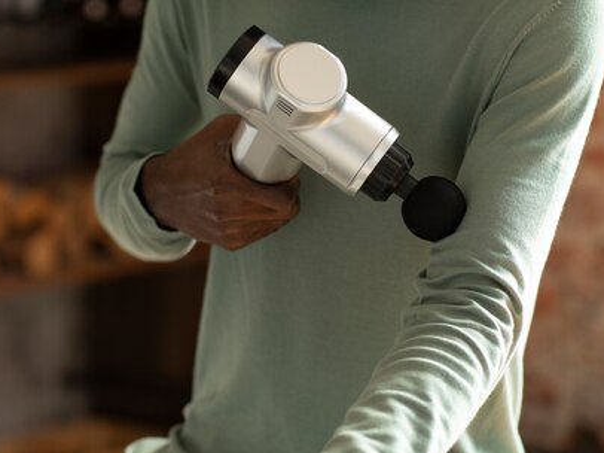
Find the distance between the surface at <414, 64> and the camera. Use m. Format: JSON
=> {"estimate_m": 2.246}
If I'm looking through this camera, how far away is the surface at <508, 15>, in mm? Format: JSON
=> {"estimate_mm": 2172}
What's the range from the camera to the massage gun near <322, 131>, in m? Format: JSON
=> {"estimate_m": 2.008}
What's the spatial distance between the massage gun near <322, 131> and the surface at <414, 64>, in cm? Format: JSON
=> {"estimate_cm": 26.4}
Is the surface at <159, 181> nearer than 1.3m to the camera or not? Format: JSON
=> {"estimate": false}
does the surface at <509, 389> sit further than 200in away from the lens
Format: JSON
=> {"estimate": false}
